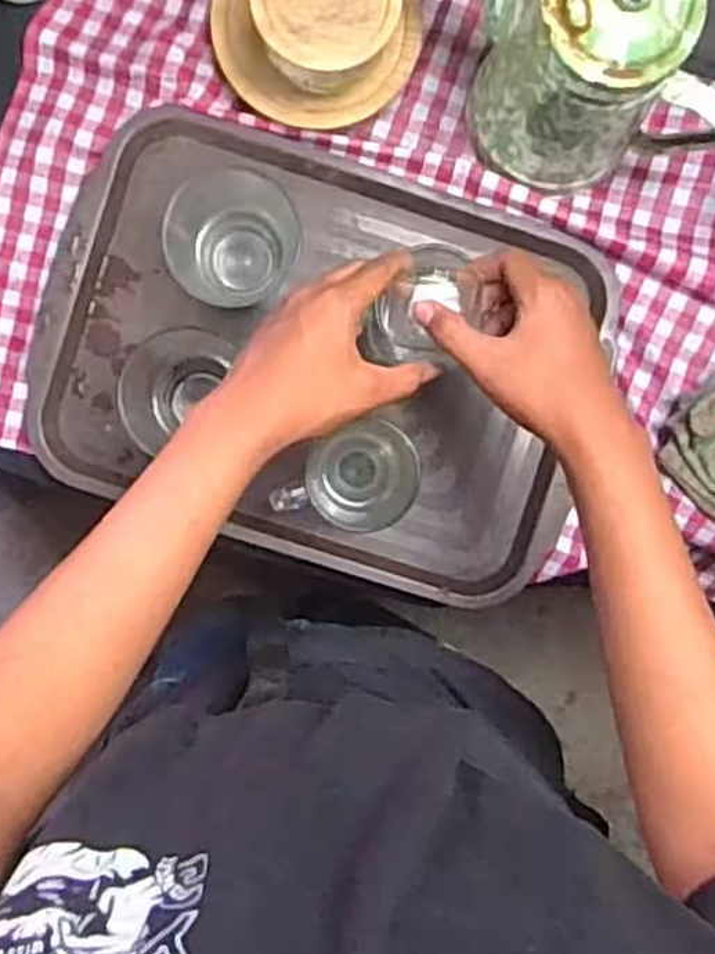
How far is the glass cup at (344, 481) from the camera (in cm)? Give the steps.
Endpoints: (268, 496), (417, 496)
Actual size ≈ 10.7 cm
Size in pixels = 417 − 268 = 149 px
Focal length ≈ 920 px
Depth = focal length × actual size ÷ size in pixels = 920 × 10.7 ÷ 149 = 66.1 cm
